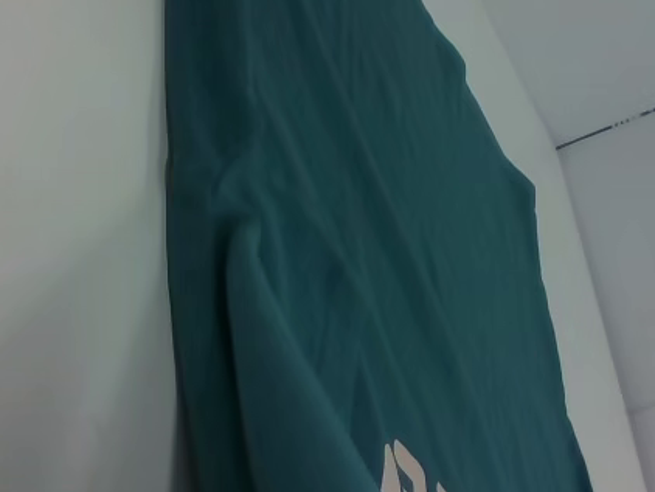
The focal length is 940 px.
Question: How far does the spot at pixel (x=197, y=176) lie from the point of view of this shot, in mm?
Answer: 285 millimeters

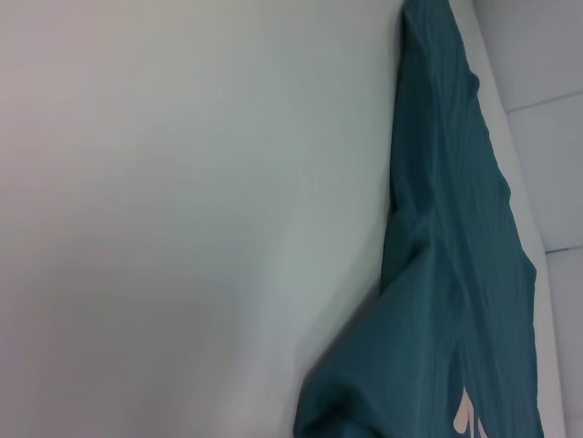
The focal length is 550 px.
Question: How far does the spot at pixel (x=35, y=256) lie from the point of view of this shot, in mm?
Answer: 118 millimeters

